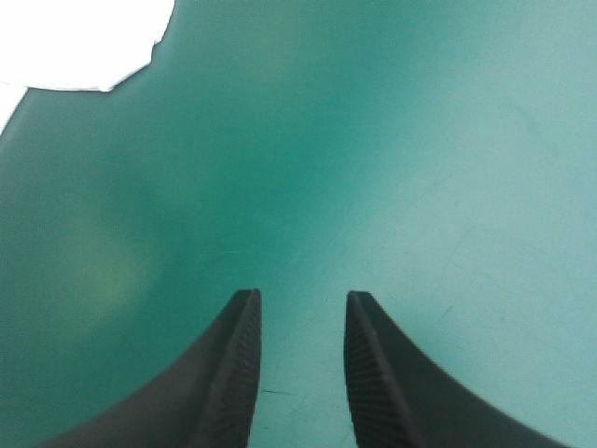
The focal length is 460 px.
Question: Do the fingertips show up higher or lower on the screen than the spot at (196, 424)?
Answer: The fingertips are higher in the photo.

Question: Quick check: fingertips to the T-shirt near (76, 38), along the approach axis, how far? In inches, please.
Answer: About 15.1in along the axis.

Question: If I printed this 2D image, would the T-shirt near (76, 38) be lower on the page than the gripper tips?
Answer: No.

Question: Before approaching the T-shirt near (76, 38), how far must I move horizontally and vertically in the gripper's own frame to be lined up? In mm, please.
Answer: Shift 221mm left and 62mm up.

